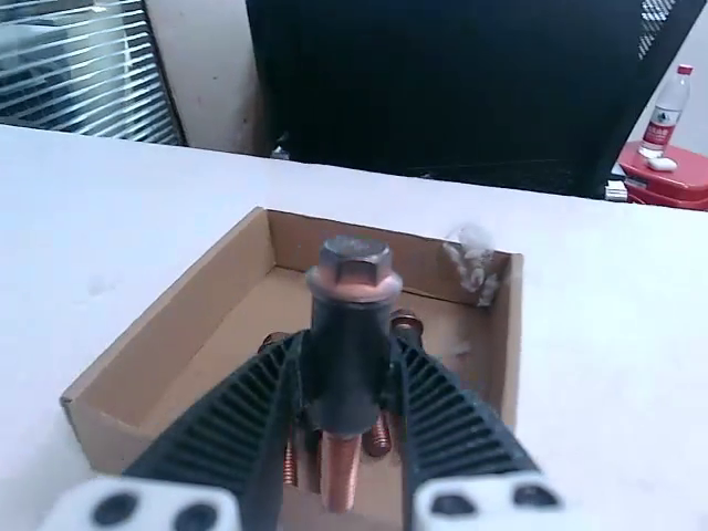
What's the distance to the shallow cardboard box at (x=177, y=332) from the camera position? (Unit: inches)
9.9 inches.

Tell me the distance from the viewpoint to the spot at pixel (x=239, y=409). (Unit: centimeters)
9.9 centimeters.

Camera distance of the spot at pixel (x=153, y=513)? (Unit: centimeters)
7.2 centimeters.

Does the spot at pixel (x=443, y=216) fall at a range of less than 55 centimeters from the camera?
Yes.

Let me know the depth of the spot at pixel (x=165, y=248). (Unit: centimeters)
36.0 centimeters.

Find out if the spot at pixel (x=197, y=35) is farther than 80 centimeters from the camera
Yes.

